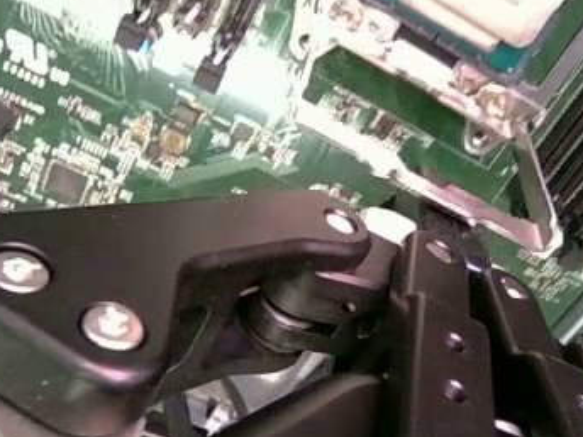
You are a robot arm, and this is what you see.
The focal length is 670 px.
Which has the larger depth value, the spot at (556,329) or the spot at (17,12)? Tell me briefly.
Looks like the spot at (556,329).
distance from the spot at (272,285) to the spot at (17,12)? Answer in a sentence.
I get 12.2 cm.
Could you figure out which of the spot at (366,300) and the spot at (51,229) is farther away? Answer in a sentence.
The spot at (366,300) is further away.
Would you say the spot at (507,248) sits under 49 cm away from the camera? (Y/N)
Y.
